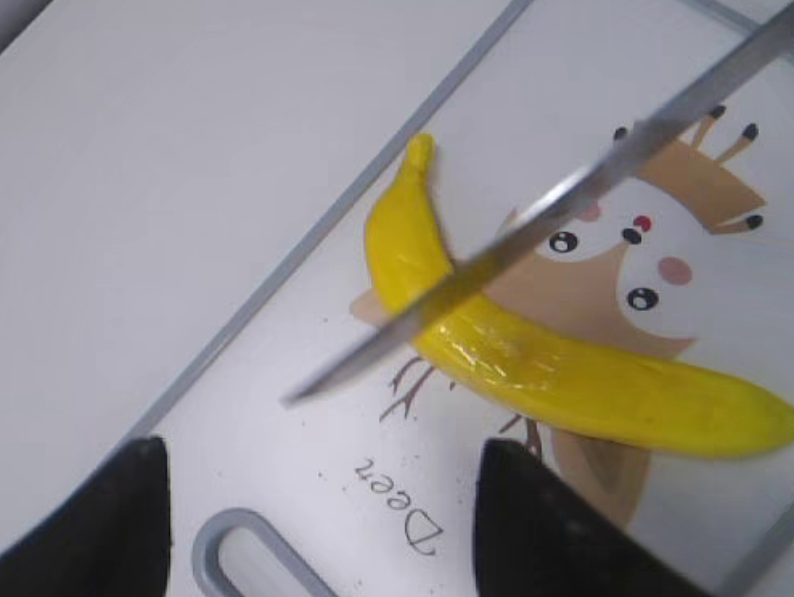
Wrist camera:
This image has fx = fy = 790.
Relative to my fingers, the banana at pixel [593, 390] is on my right.
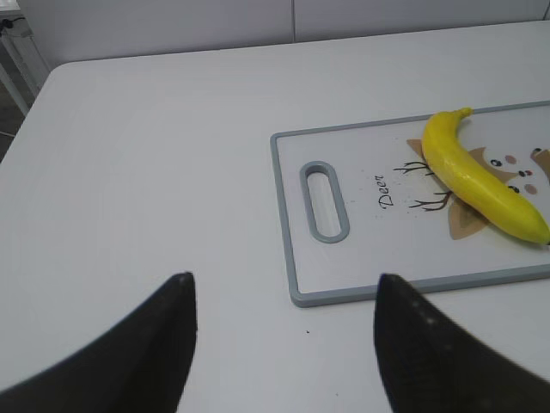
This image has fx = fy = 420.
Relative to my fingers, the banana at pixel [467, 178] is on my right.
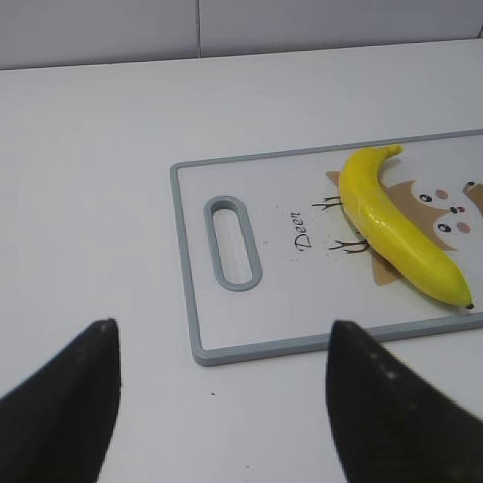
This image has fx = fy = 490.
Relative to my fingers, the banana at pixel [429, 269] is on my right.
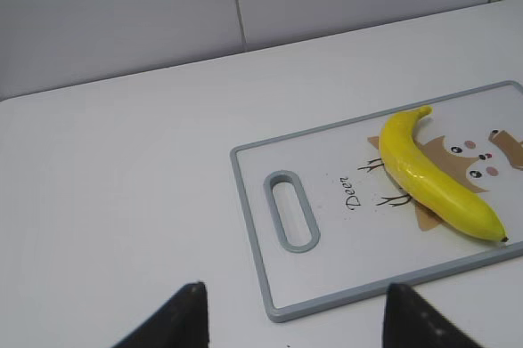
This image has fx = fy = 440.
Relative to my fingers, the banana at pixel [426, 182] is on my right.
